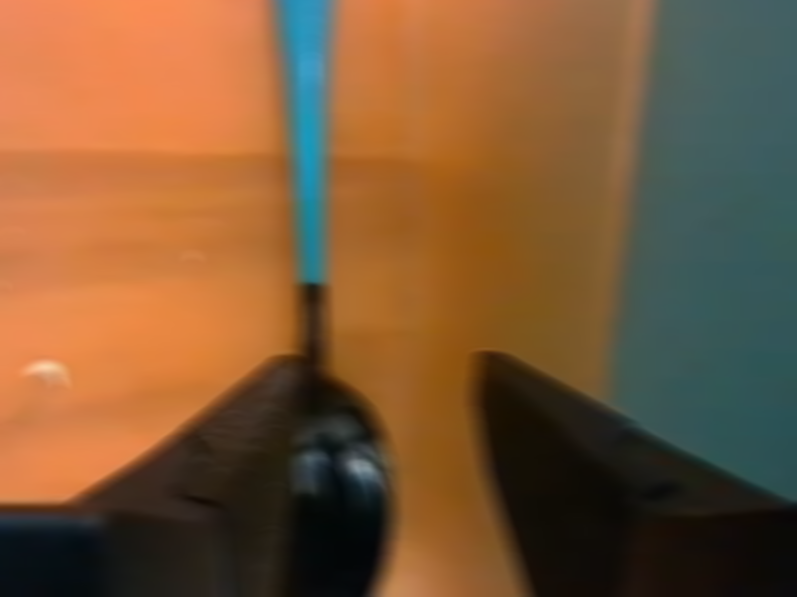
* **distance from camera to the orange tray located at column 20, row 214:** 0.127 m.
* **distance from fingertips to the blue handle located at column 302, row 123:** 0.064 m.
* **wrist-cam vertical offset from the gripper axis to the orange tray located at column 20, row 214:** Up by 0.024 m.
